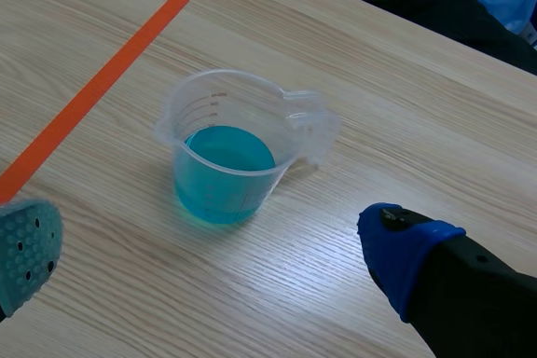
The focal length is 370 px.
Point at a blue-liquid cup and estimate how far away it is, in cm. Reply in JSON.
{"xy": [230, 148], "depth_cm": 29.0}
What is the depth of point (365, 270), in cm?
30.2
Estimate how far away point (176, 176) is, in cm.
27.6
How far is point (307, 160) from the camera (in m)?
0.34
